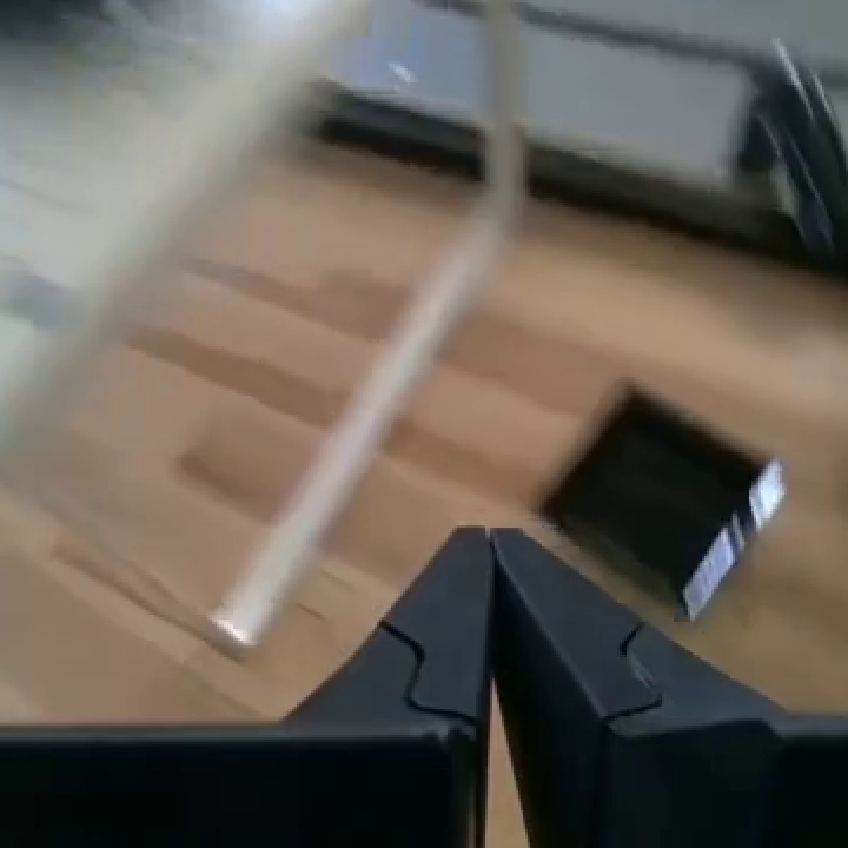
the black square mini plate span across:
6.6 centimeters
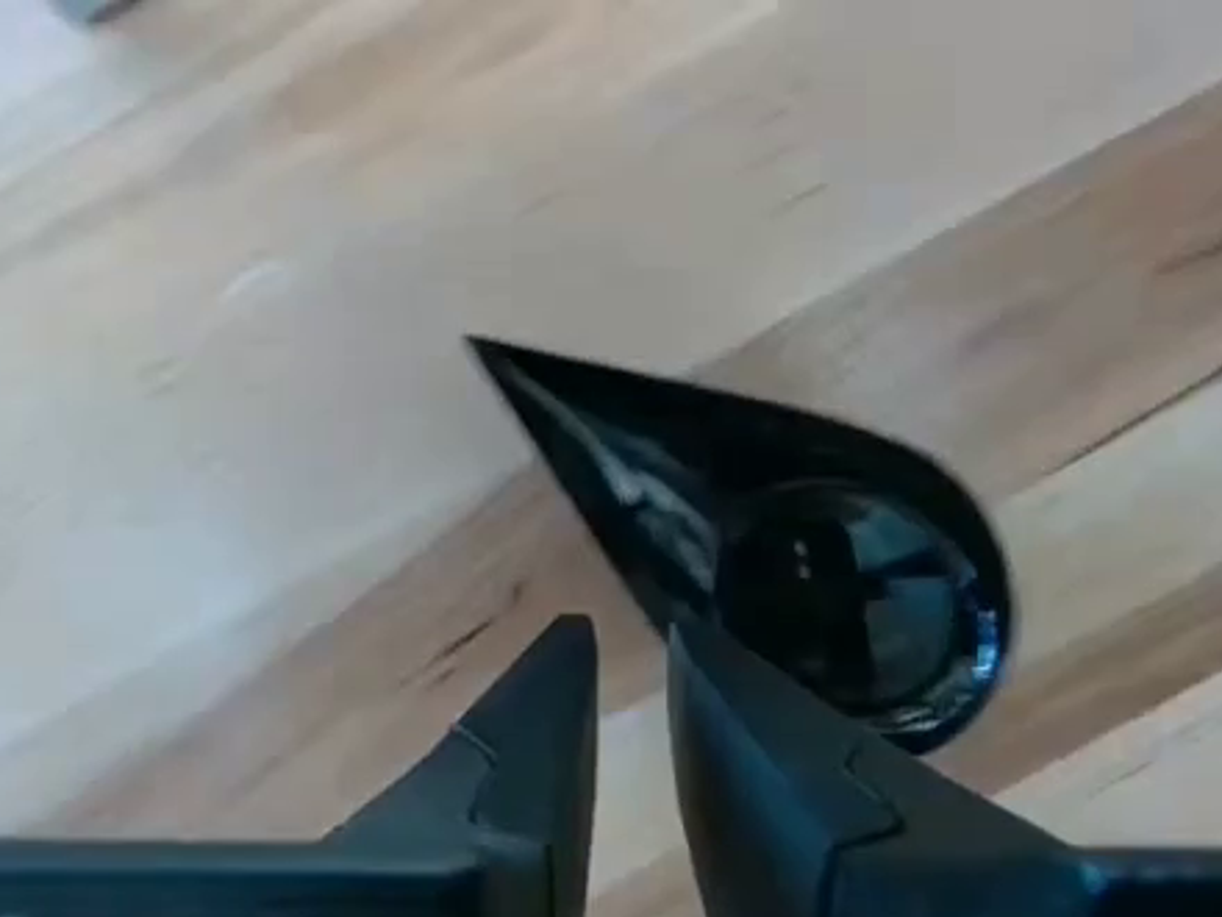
the glossy black teardrop plate span across:
3.4 centimeters
